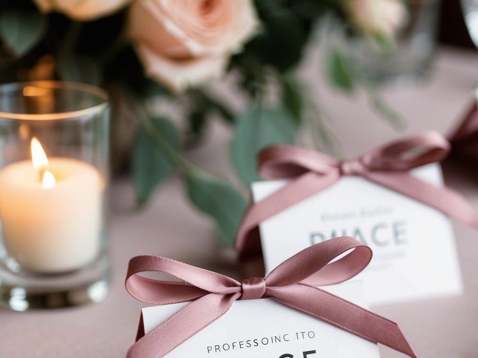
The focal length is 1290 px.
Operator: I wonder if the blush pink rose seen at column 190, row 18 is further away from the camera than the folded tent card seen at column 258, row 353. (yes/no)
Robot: yes
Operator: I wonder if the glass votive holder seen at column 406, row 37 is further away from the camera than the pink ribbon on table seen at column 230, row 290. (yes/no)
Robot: yes
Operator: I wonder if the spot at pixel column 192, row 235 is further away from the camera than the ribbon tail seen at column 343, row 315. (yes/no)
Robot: yes
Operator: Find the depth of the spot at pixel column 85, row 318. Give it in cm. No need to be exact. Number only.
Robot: 58
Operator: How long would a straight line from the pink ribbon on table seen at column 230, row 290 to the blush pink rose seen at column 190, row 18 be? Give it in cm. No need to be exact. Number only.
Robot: 19
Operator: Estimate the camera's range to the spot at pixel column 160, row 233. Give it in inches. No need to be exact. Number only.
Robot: 26
